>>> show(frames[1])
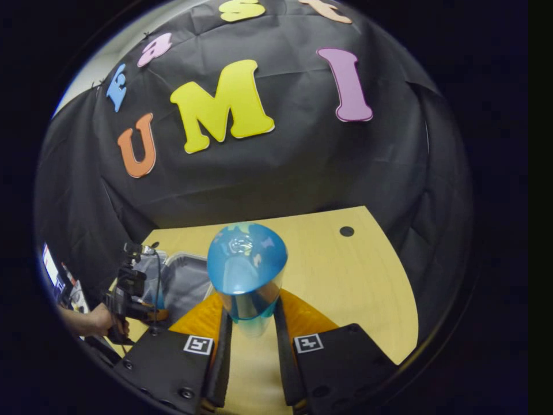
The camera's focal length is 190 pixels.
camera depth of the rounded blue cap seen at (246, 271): 0.071 m
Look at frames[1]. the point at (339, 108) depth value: 0.572 m
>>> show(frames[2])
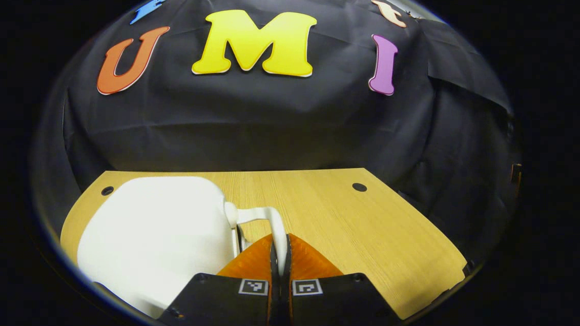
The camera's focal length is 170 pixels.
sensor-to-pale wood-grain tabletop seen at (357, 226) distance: 0.336 m
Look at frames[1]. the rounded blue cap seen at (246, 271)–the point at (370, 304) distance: 0.469 m
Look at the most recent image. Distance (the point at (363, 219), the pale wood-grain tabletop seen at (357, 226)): 0.037 m
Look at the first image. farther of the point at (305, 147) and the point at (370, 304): the point at (305, 147)
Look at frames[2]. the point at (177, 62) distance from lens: 0.293 m
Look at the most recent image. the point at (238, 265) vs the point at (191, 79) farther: the point at (191, 79)
